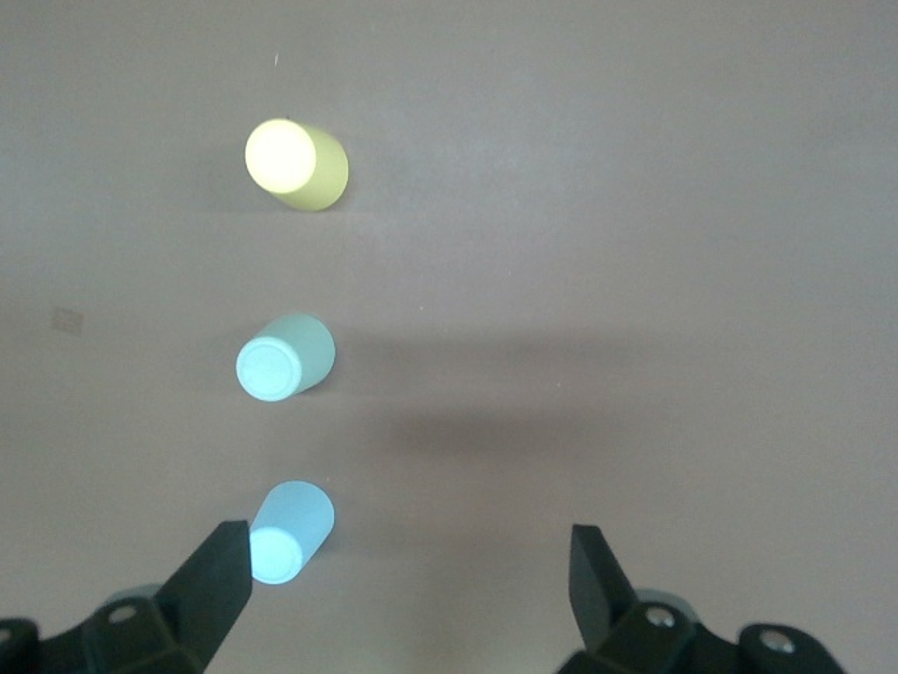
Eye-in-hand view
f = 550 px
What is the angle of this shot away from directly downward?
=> ~10 degrees
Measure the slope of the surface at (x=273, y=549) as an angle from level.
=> ~8 degrees
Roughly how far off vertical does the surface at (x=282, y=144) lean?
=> ~86 degrees
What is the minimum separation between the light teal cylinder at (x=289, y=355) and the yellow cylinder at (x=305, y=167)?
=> ~10 centimeters
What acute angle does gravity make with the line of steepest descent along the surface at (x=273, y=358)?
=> ~87 degrees
